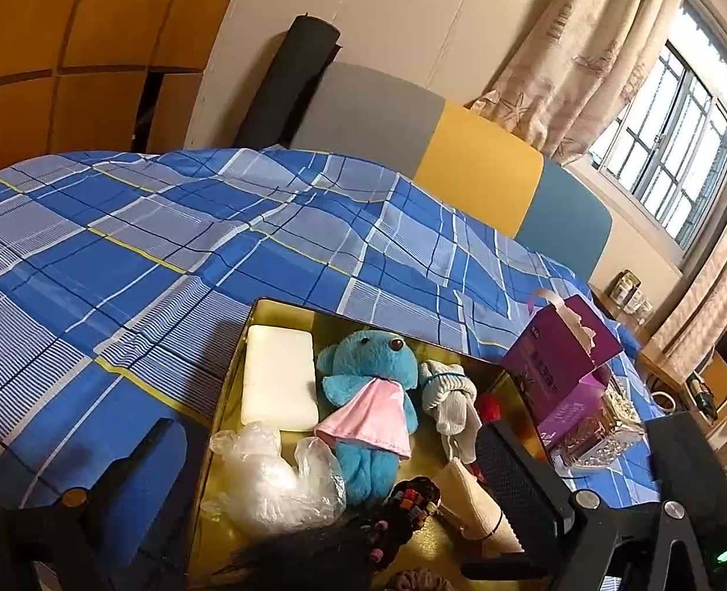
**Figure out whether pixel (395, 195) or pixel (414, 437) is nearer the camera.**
pixel (414, 437)

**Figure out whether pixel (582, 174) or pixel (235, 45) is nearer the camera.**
pixel (235, 45)

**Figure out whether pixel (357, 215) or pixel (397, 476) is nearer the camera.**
pixel (397, 476)

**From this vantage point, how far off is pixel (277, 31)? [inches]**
41.0 inches

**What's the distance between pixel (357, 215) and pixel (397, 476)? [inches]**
20.2 inches

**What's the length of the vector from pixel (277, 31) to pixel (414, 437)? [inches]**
54.4 inches

